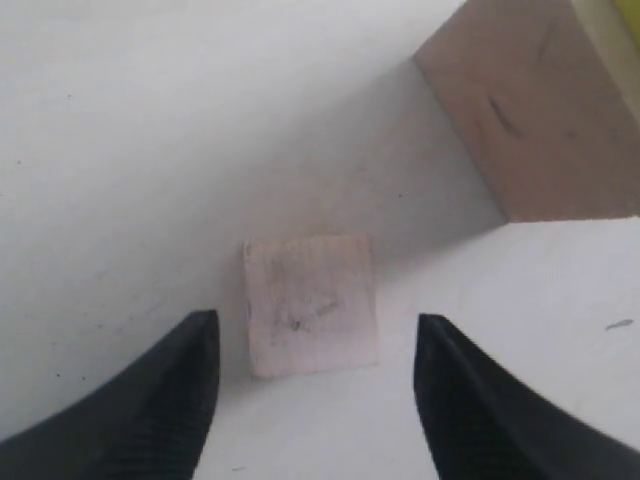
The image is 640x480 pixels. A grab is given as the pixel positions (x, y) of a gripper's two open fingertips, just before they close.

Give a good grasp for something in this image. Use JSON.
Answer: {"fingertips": [[209, 302], [381, 284]]}

